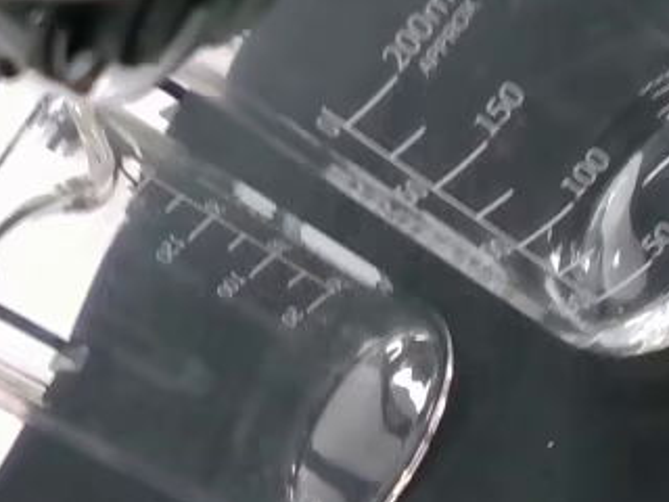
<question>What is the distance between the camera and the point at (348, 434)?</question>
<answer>about 28.9 cm</answer>
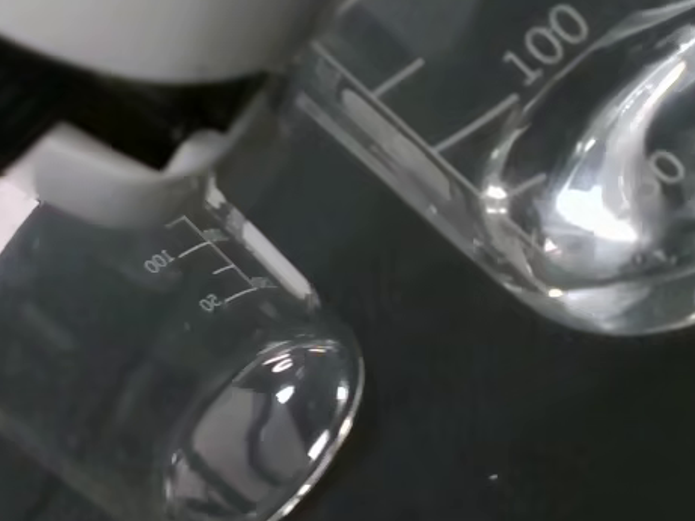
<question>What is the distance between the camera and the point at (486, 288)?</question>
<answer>about 19.3 cm</answer>
